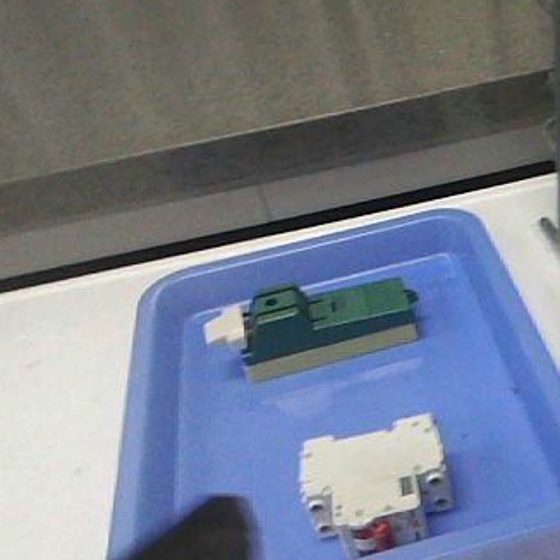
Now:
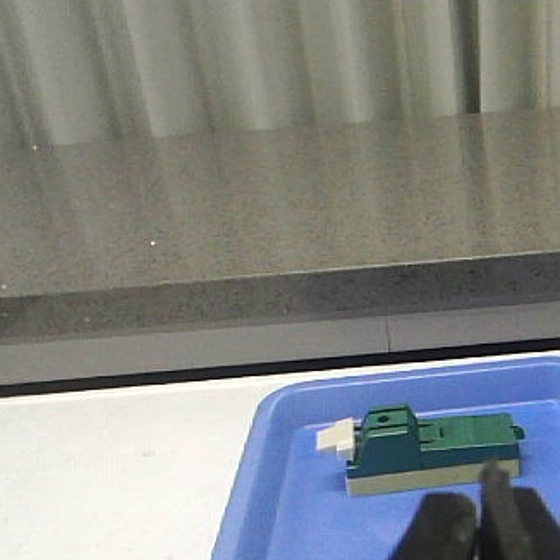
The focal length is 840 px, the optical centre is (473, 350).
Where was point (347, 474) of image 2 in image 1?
[244, 362]
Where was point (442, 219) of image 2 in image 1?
[301, 68]
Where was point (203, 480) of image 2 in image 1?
[96, 386]
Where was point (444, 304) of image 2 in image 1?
[317, 166]
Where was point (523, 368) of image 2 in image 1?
[407, 225]
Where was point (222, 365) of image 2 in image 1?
[92, 259]
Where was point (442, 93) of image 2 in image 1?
out of view
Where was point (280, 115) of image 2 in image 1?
out of view
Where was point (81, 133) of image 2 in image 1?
out of view
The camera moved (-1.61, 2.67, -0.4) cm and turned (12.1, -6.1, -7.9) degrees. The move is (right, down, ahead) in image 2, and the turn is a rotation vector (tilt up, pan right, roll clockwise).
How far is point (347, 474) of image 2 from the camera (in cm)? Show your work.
Same point in image 1: (244, 362)
Lens distortion: small
Without the rotation = (244, 362) rotated by (-12.1, 6.1, 7.9) degrees = (322, 514)
Parallax in y = 514 - 474 = 40 px
Pixels from centre = 514 - 350 = 164 px
Depth = (focal length · move down - pixels from centre · move ahead) / parallax = (840 · 2.67 - 164 · (-0.4)) / 40 = (2242.8 - (-65.6)) / 40 = 2308.4 / 40 = 57.7 cm
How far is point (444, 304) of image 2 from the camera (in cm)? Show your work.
Same point in image 1: (317, 166)
Lens distortion: small
Without the rotation = (317, 166) rotated by (-12.1, 6.1, 7.9) degrees = (424, 334)
Parallax in y = 334 - 304 = 30 px
Pixels from centre = 334 - 350 = -16 px
Depth = (focal length · move down - pixels from centre · move ahead) / parallax = (840 · 2.67 - (-16) · (-0.4)) / 30 = (2242.8 - 6.4) / 30 = 2236.4 / 30 = 74.5 cm
